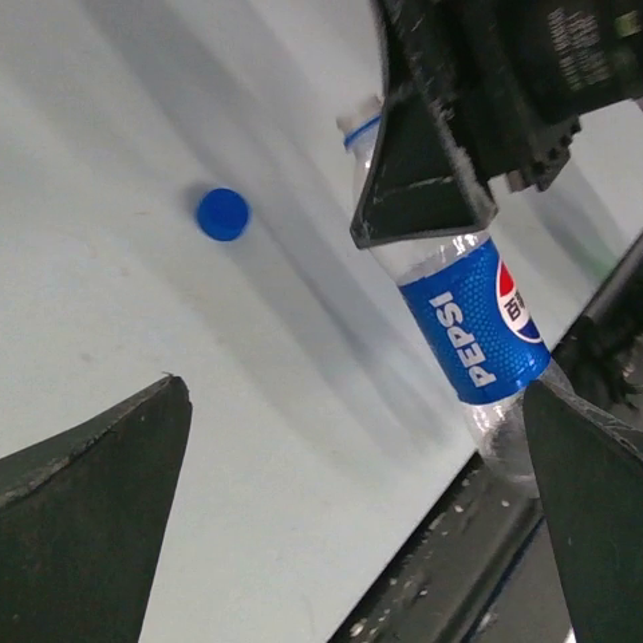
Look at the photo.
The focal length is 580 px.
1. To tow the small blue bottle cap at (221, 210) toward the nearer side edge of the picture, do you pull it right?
No
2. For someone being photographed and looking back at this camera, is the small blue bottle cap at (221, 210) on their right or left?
Right
